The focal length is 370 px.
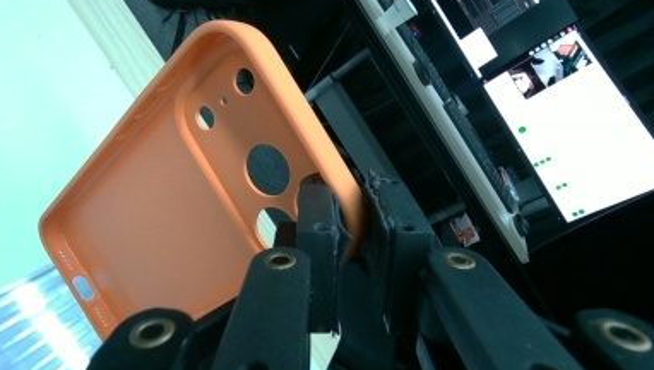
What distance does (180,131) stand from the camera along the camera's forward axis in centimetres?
11.7

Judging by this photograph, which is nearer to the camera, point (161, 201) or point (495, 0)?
point (161, 201)

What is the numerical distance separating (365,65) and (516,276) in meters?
1.00

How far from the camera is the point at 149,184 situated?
0.457 feet

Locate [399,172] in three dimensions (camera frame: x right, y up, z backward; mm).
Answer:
(362, 65, -1873)

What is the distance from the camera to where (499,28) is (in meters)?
1.32

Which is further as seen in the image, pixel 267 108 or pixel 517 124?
pixel 517 124

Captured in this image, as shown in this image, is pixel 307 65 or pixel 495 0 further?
pixel 307 65

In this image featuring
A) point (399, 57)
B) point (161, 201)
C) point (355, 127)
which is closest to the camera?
point (161, 201)

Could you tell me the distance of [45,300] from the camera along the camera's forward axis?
232 millimetres

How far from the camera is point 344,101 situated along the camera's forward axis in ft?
5.37

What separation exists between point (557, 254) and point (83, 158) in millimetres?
1279

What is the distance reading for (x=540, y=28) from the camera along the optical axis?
1.28 meters

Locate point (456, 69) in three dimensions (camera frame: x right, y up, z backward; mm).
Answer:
(525, 472, -1519)

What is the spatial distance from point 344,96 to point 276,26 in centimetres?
56.4

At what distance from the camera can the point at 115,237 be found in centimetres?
16.1

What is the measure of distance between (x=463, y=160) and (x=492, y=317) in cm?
107.3

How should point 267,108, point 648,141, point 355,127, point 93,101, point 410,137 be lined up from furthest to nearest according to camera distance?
point 410,137 > point 355,127 > point 648,141 > point 93,101 > point 267,108

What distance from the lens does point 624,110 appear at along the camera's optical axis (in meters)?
1.22

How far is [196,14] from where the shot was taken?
169.1 cm

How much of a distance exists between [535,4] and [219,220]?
1501 mm

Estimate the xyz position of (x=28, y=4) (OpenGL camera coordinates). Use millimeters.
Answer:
(-266, 161, -320)
